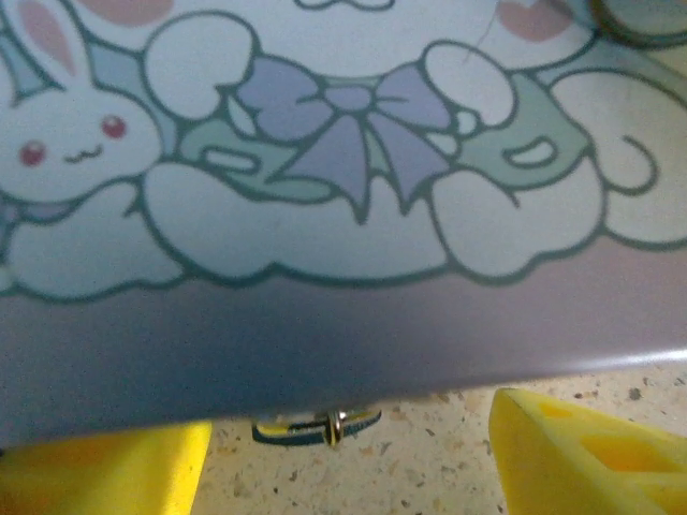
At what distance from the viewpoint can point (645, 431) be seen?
0.069 m

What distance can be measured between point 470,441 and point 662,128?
0.087 metres

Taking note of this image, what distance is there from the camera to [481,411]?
0.108 m

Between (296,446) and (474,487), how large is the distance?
45mm

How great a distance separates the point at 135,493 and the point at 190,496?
25 millimetres

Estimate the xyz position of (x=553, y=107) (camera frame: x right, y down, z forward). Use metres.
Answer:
(0.021, -0.015, 0.041)

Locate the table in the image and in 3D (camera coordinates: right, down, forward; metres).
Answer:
(429, 461), at (0.021, 0.051, 0.103)

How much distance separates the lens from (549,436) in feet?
0.225

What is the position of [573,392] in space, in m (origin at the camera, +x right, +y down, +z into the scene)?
(0.063, 0.037, 0.112)

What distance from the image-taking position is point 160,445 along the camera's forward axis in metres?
0.071

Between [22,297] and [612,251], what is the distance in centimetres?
4.9

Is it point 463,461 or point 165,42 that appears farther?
point 463,461

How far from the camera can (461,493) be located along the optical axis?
10.2 cm

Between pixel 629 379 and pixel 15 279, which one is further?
pixel 629 379

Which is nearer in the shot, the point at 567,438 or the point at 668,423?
the point at 567,438

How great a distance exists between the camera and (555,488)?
0.217 ft

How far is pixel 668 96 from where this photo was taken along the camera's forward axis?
0.044 metres

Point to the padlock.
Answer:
(320, 427)

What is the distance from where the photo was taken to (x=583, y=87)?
0.042 meters
